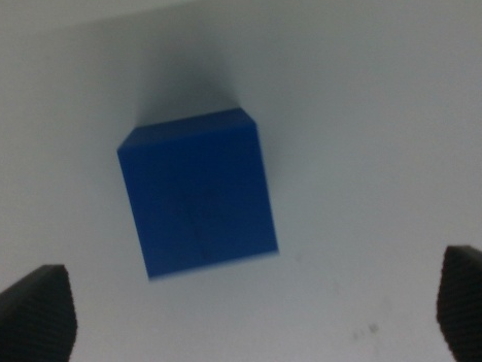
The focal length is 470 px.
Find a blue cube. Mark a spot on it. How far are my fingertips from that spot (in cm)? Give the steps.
Where the fingertips would meet: at (254, 290), depth ≈ 11.9 cm
Blue cube: at (190, 159), depth ≈ 16.5 cm
Ahead = object depth − fingertip depth = 16.5 − 11.9 = 4.6 cm
Right of the fingertips ≈ -2.1 cm
Down from the fingertips ≈ -3.5 cm
Total distance = √(ahead² + right² + down²) = √(4.6² + (-2.1)² + (-3.5)²) = 6.1 cm
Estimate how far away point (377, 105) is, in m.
0.22
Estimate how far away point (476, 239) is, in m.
0.24
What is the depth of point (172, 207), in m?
0.17
